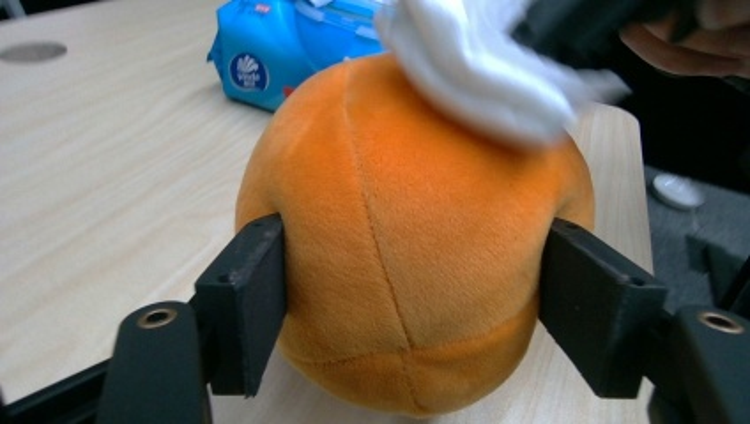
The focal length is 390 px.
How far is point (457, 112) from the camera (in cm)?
7.0
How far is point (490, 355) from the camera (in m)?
0.080
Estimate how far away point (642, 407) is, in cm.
16.2
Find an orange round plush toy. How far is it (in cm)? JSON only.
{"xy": [418, 205], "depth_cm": 7.3}
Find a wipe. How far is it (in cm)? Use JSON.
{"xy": [503, 89], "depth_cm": 7.2}
